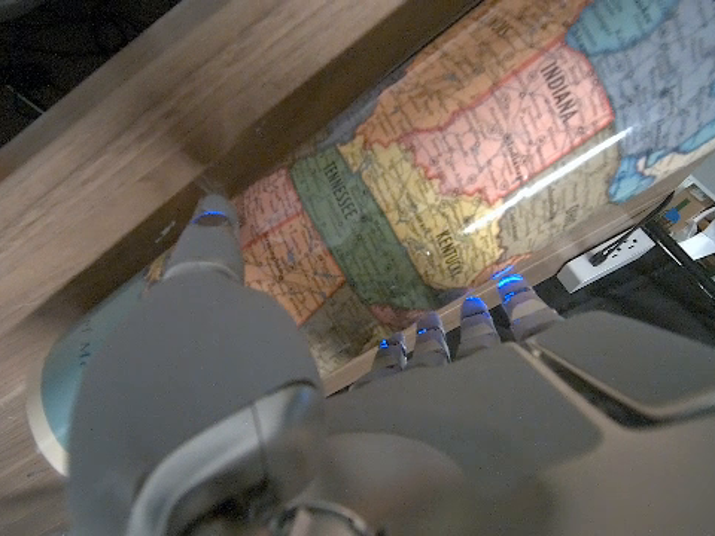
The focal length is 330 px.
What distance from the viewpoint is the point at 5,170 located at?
0.12 metres

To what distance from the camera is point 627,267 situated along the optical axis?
0.81m

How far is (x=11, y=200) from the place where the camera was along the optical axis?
12.8cm

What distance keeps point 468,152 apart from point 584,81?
0.04m

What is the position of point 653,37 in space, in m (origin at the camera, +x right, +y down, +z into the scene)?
(0.093, -0.067, 0.119)

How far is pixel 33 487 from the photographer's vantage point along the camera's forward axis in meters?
0.41

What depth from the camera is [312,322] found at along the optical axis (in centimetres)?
12.8

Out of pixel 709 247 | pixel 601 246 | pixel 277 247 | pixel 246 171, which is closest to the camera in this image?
pixel 277 247

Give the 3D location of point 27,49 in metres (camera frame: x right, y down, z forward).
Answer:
(-0.807, -0.490, 0.745)

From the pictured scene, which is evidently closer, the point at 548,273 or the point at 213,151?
the point at 213,151

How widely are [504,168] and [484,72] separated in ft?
0.10

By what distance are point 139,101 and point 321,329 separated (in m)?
0.11

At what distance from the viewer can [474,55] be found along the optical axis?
4.91 inches

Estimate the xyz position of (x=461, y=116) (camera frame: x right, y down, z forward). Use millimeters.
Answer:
(35, -48, 122)

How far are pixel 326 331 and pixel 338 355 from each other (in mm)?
11

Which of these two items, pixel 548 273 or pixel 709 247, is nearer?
pixel 548 273

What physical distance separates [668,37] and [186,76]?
0.17 m

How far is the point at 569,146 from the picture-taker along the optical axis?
125 mm

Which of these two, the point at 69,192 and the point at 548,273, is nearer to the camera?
the point at 69,192

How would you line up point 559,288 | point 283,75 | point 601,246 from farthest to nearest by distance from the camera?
point 559,288
point 601,246
point 283,75

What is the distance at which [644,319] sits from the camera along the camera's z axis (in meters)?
0.77

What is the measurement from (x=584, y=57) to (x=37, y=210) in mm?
224

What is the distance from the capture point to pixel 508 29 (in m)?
0.12
